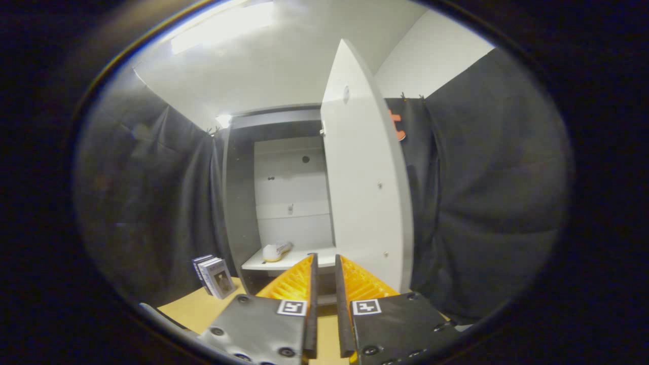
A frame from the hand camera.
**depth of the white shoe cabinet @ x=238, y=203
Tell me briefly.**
Estimated at 54.9 cm.

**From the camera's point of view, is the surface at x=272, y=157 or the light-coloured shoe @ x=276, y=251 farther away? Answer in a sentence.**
My answer is the surface at x=272, y=157.

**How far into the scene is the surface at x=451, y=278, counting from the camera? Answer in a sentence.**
The surface at x=451, y=278 sits about 70.0 cm away.

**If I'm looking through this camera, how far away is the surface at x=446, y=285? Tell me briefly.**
Depth: 70.2 cm.

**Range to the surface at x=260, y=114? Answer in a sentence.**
Its depth is about 53.4 cm.

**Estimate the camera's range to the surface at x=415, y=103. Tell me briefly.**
93.4 cm, roughly.

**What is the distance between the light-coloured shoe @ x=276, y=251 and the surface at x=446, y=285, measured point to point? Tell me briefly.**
About 110.3 cm.

